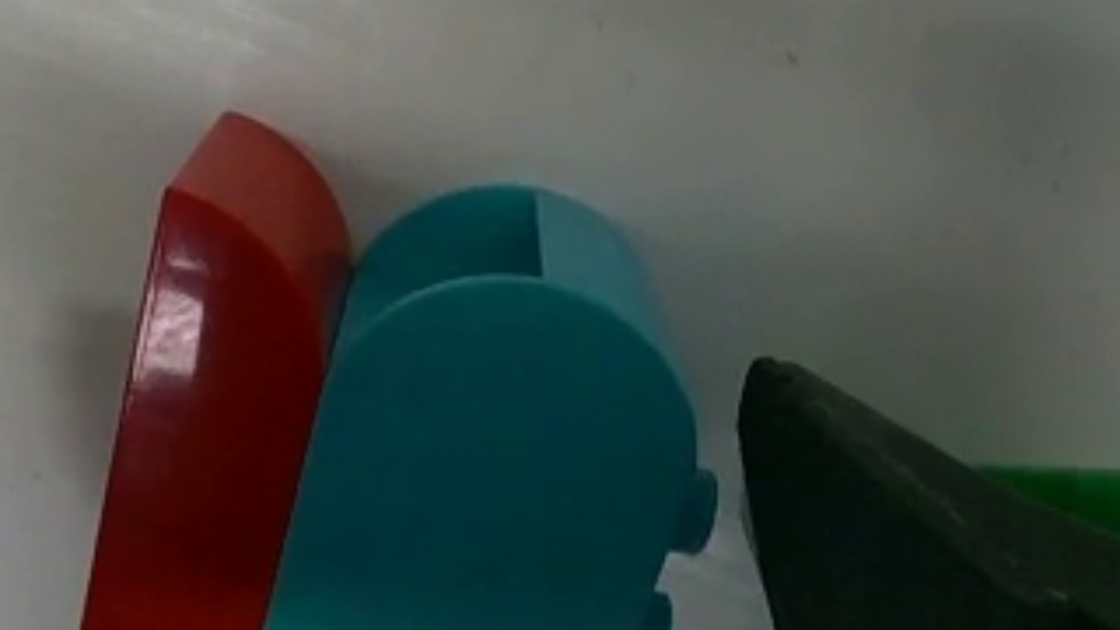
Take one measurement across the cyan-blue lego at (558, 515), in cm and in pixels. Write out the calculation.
True size ≈ 4.1 cm
Edge pixels: (311, 454), (694, 550)
Size in pixels = sqrt((694 - 311)^2 + (550 - 454)^2) = 395 px
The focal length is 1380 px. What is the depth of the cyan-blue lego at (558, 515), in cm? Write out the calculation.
Distance from the camera = focal length * true size / size in pixels = 1380 * 4.1 / 395 = 14.3 cm
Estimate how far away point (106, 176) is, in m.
0.162
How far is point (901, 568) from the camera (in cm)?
10.2
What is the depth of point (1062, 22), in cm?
15.0
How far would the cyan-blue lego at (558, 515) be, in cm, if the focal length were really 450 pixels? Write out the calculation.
Distance from the camera = focal length * true size / size in pixels = 450 * 4.1 / 395 = 4.7 cm
